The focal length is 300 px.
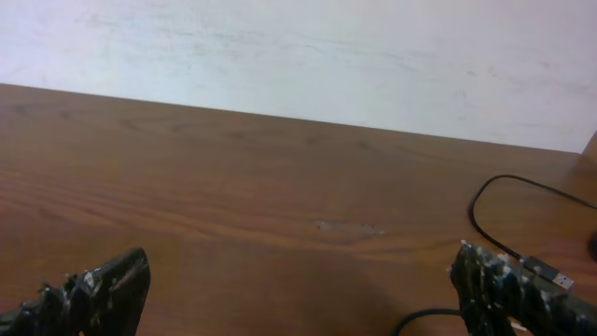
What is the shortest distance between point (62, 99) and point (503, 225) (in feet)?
2.542

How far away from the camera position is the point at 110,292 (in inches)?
2.94

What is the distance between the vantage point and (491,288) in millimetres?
77

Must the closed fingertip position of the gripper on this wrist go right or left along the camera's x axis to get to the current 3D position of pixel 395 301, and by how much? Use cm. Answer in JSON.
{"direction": "right", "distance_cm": 9.3}

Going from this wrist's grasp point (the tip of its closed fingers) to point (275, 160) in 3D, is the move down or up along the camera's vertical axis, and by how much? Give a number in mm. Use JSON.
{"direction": "up", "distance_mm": 45}

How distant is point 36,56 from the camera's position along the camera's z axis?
584 millimetres

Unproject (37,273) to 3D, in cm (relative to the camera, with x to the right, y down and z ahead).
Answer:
(-22.9, 9.5, 26.6)

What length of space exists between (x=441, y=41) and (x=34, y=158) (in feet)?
2.165

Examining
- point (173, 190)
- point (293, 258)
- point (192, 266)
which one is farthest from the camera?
point (173, 190)

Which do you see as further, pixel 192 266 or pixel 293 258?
pixel 293 258

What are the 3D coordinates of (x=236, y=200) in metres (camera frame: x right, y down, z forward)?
(-0.074, 0.042, 0.380)

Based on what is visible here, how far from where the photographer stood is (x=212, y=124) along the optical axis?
0.551 meters

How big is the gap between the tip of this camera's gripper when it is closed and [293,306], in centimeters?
19.1

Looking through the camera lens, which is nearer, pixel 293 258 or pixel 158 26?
pixel 293 258

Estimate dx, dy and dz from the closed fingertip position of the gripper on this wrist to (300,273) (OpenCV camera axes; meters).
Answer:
(0.005, 0.069, 0.201)

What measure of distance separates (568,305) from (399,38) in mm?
551

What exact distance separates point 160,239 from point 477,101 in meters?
0.594

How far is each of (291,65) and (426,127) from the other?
0.980 ft

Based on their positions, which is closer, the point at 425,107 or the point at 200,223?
the point at 200,223

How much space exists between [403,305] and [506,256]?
15.9 centimetres

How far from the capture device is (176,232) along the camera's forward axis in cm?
32.3

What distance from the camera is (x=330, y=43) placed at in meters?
0.541

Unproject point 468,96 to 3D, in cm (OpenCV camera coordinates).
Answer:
(33.2, -13.4, 57.6)

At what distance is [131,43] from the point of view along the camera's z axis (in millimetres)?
559

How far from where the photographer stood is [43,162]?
1.323ft

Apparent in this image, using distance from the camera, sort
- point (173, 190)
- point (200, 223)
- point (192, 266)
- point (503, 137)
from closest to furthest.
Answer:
point (192, 266) → point (200, 223) → point (173, 190) → point (503, 137)

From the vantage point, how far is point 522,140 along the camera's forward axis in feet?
2.015
